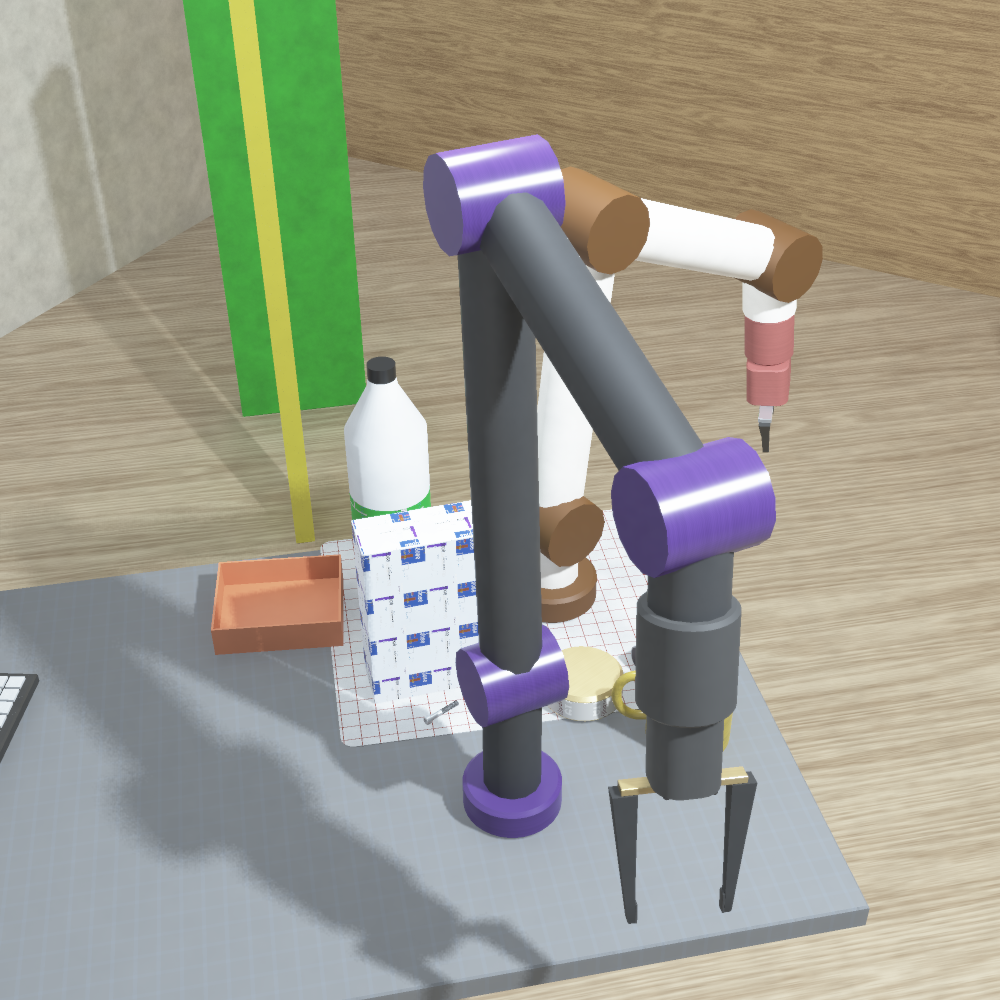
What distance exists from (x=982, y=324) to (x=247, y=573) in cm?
292.6

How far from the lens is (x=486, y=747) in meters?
1.253

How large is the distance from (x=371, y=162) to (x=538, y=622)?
4002 mm

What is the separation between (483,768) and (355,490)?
34.2 cm

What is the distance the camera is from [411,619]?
137.1 cm

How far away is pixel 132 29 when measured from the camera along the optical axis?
399.4 centimetres

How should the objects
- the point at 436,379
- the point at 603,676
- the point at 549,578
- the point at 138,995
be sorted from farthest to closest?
the point at 436,379 > the point at 549,578 > the point at 603,676 > the point at 138,995

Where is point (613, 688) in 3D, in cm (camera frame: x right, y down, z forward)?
(11.4, 19.0, 135.7)

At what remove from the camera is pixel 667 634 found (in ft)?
2.872

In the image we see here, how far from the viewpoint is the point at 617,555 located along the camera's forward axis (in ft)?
5.333

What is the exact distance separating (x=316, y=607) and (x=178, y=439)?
6.599 ft

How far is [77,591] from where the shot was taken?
158.3 centimetres

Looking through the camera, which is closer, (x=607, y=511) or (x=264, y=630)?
(x=264, y=630)

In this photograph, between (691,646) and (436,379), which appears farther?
(436,379)

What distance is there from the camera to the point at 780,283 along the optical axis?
4.883 ft

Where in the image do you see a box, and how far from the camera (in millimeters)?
[415, 597], 1356 millimeters

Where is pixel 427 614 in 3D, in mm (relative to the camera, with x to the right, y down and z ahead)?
(-74, 117, 1373)

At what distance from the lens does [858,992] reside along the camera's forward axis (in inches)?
84.29
